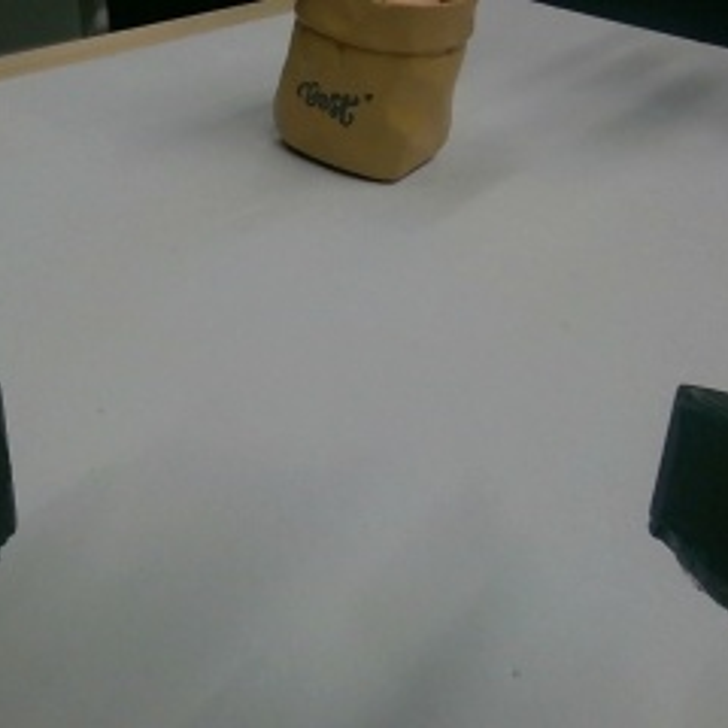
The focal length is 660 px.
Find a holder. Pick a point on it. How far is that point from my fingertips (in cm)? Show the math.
Where the fingertips would meet: at (328, 407), depth ≈ 11.4 cm
Holder: at (374, 83), depth ≈ 27.8 cm
Ahead = object depth - fingertip depth = 27.8 - 11.4 = 16.4 cm
Right of the fingertips ≈ 3.3 cm
Down from the fingertips ≈ -12.6 cm
Total distance = sqrt(ahead^2 + right^2 + down^2) = sqrt(16.4^2 + 3.3^2 + (-12.6)^2) = 20.9 cm
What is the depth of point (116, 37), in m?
0.52
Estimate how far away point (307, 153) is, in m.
0.32
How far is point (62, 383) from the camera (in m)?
0.20
